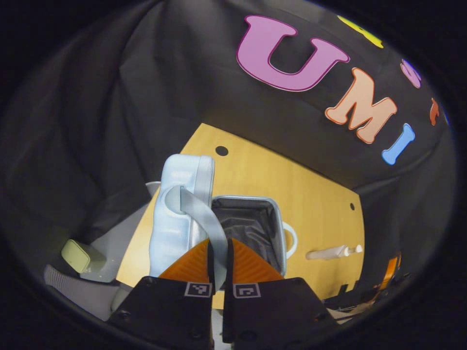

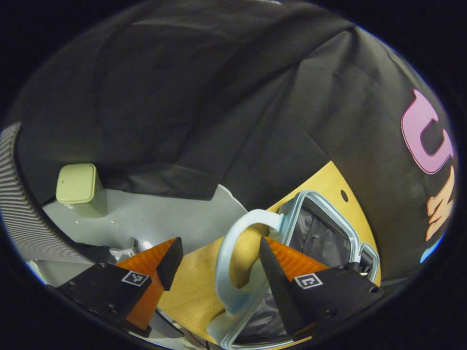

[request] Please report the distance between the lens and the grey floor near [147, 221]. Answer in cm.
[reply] 68.2 cm
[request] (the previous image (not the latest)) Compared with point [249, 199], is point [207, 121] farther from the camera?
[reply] Yep
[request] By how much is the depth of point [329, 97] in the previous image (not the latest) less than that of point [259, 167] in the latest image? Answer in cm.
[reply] 43.9 cm
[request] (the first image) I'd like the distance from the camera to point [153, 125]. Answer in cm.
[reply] 67.1 cm
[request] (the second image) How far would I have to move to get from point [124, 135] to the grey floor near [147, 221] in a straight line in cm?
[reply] 51.5 cm
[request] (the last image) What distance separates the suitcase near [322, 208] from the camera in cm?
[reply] 23.1 cm
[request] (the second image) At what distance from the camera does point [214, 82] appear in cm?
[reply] 41.0 cm
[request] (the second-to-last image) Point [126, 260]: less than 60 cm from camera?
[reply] Yep
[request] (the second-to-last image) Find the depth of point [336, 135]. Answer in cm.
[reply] 53.7 cm
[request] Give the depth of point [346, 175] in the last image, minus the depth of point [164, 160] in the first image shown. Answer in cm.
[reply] -37.1 cm
